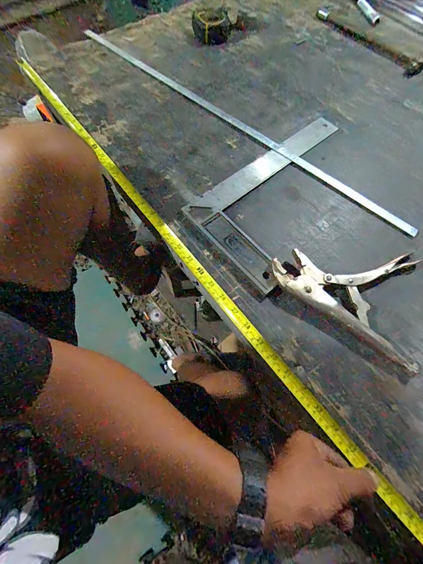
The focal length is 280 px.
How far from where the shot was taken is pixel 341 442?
318 millimetres

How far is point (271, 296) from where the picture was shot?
0.376 meters

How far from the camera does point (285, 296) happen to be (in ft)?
1.204

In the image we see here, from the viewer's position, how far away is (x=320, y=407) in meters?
0.331

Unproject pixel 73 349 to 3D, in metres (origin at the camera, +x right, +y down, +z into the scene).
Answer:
(-0.136, 0.066, 0.277)

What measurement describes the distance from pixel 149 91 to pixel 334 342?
56.9 cm

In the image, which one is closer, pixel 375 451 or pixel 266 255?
pixel 375 451

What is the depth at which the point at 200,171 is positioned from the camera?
0.457 metres

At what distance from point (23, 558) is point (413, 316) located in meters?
0.508

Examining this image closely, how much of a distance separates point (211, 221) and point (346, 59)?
0.501 meters

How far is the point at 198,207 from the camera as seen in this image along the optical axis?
423 millimetres

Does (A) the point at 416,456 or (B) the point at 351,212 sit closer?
(A) the point at 416,456

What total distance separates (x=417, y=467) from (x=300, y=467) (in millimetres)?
152

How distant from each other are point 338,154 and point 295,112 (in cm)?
12.3

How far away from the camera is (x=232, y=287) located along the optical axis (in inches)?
15.30

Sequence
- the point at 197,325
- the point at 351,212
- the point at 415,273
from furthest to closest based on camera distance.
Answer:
1. the point at 197,325
2. the point at 351,212
3. the point at 415,273

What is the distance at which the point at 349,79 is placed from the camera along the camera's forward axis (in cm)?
54.0

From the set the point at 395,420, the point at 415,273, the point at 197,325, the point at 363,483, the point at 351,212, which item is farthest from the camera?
the point at 197,325

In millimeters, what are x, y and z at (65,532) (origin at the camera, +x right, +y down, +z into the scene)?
(-150, 256, 298)

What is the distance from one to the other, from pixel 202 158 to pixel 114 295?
88.7 cm

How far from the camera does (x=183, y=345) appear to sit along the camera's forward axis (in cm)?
109.3

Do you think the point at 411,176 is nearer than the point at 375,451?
No

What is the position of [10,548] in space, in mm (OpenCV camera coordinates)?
(-183, 242, 265)
